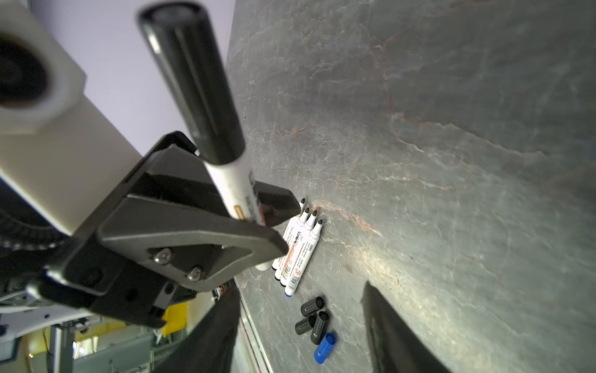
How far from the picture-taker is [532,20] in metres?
0.123

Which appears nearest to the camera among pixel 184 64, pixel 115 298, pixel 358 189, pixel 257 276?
pixel 184 64

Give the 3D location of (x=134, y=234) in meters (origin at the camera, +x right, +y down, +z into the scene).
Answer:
(-0.072, 0.022, 0.089)

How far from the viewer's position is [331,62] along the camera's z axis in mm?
254

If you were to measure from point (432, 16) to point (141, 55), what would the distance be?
0.634 meters

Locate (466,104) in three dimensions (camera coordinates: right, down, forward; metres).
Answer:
(0.116, -0.049, 0.147)

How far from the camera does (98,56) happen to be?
48.2cm

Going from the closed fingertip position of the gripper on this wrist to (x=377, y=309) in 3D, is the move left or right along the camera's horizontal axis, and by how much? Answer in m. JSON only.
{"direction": "right", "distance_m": 0.030}

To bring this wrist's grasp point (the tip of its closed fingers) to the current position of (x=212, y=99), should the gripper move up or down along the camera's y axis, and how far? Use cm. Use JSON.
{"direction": "up", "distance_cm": 6.8}

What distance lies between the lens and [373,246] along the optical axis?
0.659 ft

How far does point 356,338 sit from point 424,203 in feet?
0.483

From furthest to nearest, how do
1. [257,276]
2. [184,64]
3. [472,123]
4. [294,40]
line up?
[257,276]
[294,40]
[472,123]
[184,64]

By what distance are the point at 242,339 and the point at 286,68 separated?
49.7cm

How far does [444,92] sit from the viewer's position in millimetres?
158

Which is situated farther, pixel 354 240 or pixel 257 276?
pixel 257 276

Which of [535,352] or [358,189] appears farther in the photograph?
[358,189]

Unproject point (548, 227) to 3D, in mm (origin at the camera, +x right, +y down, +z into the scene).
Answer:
(137, 25, 116)

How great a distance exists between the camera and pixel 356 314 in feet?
0.702

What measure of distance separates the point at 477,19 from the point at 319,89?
0.161m

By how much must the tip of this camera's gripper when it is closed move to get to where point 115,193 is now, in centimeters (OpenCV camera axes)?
(-9.6, -4.4, 1.4)

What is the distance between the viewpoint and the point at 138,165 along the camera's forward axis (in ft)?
0.396

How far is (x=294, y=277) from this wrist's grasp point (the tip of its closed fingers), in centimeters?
19.8

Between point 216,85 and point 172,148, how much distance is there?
0.091 meters

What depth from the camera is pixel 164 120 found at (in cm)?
59.0

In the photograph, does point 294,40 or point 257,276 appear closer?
point 294,40

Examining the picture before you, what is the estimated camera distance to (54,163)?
0.093 meters

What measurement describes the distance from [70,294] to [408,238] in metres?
0.208
